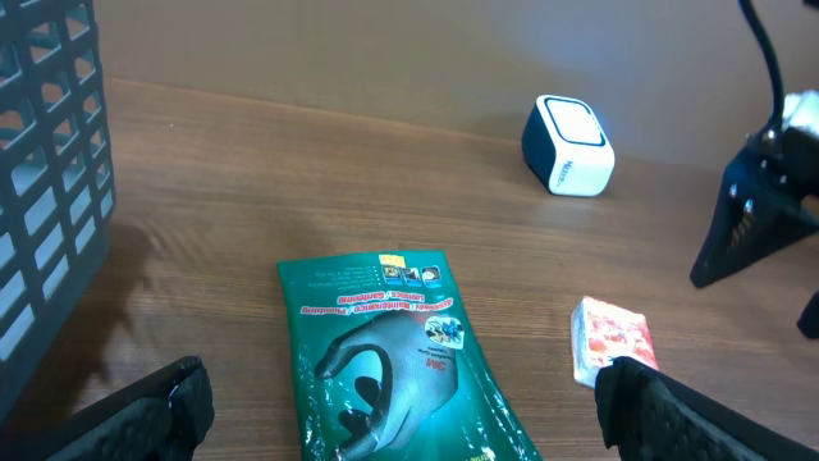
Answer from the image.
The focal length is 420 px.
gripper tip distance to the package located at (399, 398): 0.164 m
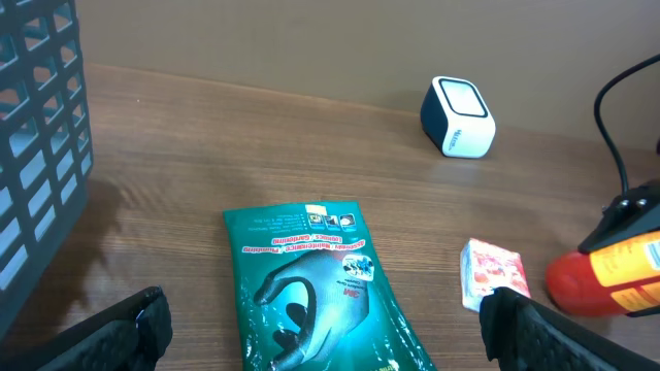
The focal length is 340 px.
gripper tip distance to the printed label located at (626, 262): 0.306 m
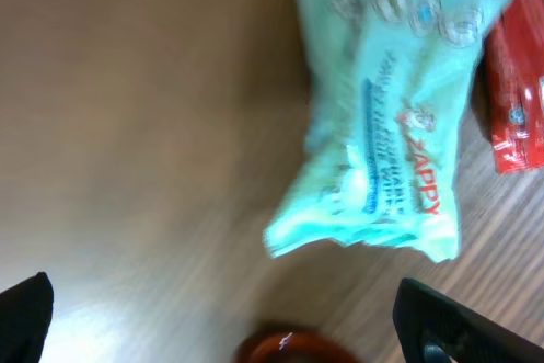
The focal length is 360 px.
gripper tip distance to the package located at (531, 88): 0.156 m
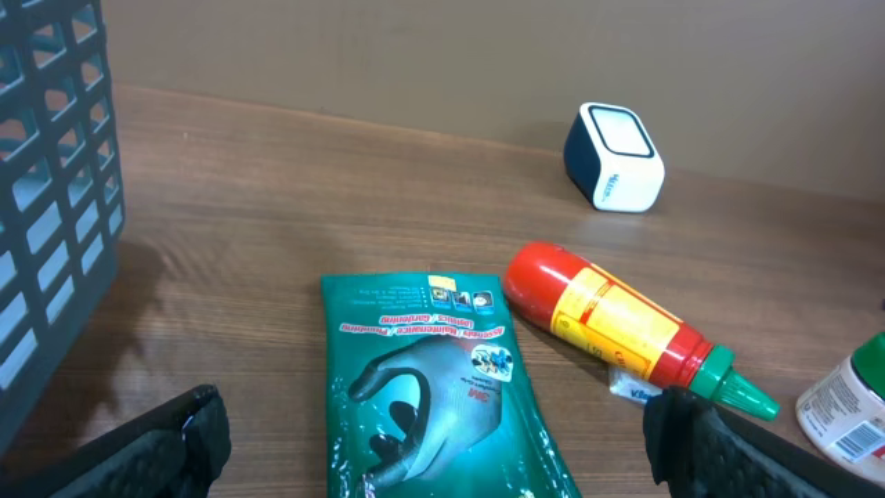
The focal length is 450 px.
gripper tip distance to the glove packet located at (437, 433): 0.162 m
